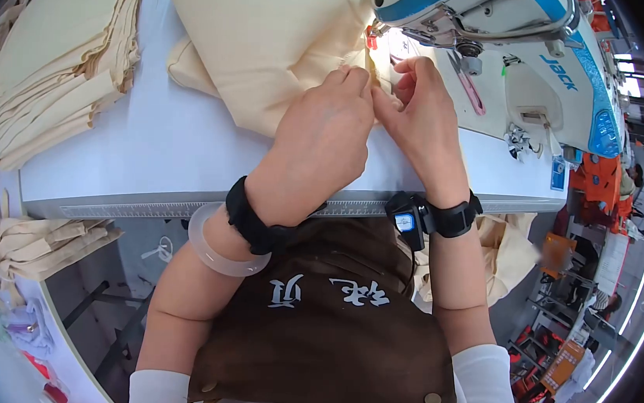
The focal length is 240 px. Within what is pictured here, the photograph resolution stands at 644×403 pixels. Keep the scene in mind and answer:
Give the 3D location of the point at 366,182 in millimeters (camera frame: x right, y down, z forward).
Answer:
(50, -22, 269)

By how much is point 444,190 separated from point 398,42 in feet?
0.606

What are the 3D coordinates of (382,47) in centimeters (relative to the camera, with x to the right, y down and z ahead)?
(7.4, -18.1, 23.5)

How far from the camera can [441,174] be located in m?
0.199

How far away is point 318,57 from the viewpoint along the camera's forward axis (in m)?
0.212

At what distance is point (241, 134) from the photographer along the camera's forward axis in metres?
0.208

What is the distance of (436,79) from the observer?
191 millimetres

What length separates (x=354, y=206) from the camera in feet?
0.919

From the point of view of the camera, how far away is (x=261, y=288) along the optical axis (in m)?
0.271

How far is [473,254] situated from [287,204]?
0.223 meters

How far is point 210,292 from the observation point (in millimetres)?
192

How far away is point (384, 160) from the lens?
26.7 centimetres

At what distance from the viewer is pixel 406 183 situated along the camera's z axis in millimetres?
278

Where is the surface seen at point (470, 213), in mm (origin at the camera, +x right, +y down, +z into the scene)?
(147, 10, 205)

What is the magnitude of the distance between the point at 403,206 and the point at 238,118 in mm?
170

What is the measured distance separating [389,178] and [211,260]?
0.678ft
